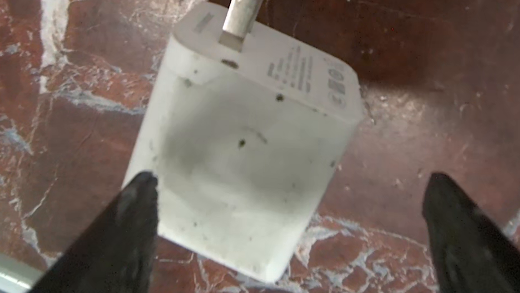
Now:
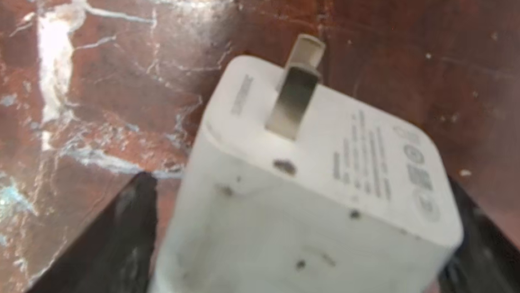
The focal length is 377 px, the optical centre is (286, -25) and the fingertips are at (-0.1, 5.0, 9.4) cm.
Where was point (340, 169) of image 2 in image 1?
[273, 71]
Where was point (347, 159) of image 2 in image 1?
[280, 68]
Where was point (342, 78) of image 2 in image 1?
[284, 20]
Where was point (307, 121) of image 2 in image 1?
[251, 39]
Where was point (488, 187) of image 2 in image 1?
[401, 110]
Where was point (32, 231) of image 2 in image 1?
[27, 170]
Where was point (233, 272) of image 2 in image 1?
[191, 152]
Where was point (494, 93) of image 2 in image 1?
[399, 29]
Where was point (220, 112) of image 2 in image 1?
[184, 29]
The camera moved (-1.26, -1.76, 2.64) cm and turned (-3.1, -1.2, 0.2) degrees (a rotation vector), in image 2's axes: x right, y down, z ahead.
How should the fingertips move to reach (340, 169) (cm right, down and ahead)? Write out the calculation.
Same point in image 1: (273, 71)
Lens distortion: small
With the camera's turn undone = (273, 71) rotated by (3.1, 1.2, -0.2) degrees = (281, 50)
Disparity in y = 50 - 169 = -119 px
Pixels from centre = 50 - (-25) = 75 px
Depth = (focal length * move down - pixels from centre * move ahead) / disparity = (377 * (-1.76) - 75 * 2.64) / (-119) = (-663.52 - 198) / (-119) = -861.52 / (-119) = 7.2 cm
Right of the camera ~ 1.0 cm
Down from the camera ~ 3.5 cm
Offset = (right, down, depth) - fingertips = (1.0, 3.5, 7.2) - (-0.1, 5.0, 9.4) = (1.1, -1.5, -2.2) cm
Between the fingers? no
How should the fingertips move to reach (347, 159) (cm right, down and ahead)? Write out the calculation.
Same point in image 1: (280, 68)
Lens distortion: small
With the camera's turn undone = (280, 68) rotated by (3.1, 1.2, -0.2) degrees = (288, 47)
Disparity in y = 47 - 159 = -112 px
Pixels from centre = 47 - (-25) = 72 px
Depth = (focal length * move down - pixels from centre * move ahead) / disparity = (377 * (-1.76) - 72 * 2.64) / (-112) = (-663.52 - 190.08) / (-112) = -853.6 / (-112) = 7.6 cm
Right of the camera ~ 1.2 cm
Down from the camera ~ 3.5 cm
Offset = (right, down, depth) - fingertips = (1.2, 3.5, 7.6) - (-0.1, 5.0, 9.4) = (1.3, -1.5, -1.8) cm
Between the fingers? no
